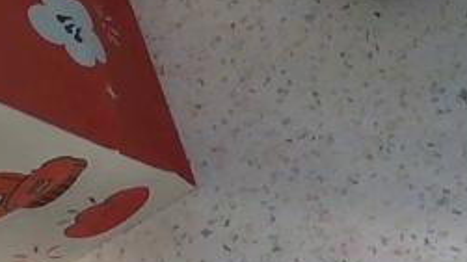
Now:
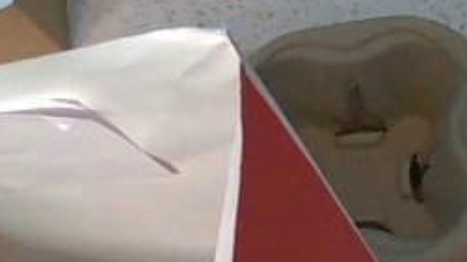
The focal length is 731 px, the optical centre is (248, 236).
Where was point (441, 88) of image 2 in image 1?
out of view
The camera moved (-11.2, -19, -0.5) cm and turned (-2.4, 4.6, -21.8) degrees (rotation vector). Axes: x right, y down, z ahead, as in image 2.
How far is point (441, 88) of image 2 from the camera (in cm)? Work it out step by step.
In image 1: out of view, so can't triangulate
Depth ≈ 28.3 cm
